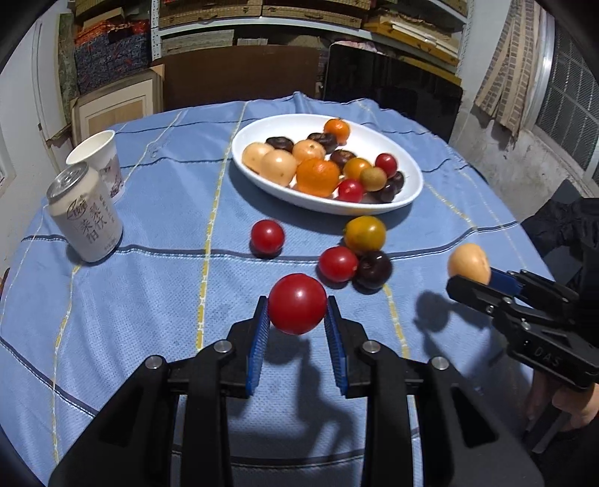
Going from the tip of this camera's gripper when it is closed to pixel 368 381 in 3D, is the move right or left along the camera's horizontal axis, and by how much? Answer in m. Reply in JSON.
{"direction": "right", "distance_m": 0.023}

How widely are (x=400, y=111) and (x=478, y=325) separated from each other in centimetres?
135.8

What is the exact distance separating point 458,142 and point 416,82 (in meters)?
0.614

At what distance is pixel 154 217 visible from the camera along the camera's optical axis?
8.53 inches

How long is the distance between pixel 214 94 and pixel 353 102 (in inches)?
32.79

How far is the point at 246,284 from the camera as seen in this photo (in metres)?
0.181

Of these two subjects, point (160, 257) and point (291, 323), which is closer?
point (291, 323)

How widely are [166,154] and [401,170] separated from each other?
361 mm

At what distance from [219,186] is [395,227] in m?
0.211

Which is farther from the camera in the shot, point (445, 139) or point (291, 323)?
point (445, 139)

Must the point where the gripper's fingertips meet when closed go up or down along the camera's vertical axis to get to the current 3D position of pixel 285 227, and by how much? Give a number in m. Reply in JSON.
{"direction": "up", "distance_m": 0.054}

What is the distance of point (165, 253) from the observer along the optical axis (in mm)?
191

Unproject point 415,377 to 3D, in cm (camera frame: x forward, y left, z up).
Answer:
(6.1, -4.0, -4.4)

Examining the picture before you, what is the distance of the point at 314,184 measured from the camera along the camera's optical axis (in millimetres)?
223

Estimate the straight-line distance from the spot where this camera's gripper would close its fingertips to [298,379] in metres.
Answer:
0.056

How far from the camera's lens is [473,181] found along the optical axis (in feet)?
1.127

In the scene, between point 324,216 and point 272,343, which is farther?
point 324,216

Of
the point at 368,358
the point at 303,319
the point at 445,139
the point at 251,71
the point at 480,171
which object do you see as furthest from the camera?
the point at 445,139

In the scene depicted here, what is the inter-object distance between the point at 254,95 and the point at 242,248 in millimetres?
1154

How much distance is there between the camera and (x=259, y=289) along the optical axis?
18.0 centimetres

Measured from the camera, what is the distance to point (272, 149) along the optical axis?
245 millimetres

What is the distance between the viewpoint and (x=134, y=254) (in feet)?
0.607

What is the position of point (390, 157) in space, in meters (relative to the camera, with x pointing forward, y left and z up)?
(0.233, -0.108, 0.102)

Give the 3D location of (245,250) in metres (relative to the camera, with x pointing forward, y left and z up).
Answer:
(0.202, 0.045, -0.003)

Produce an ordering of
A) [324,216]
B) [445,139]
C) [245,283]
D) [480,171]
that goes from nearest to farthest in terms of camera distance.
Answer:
[245,283], [324,216], [480,171], [445,139]

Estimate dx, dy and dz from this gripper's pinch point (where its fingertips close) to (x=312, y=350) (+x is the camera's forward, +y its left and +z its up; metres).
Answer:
(0.024, -0.012, -0.039)

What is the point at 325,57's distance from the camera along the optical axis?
91.2cm
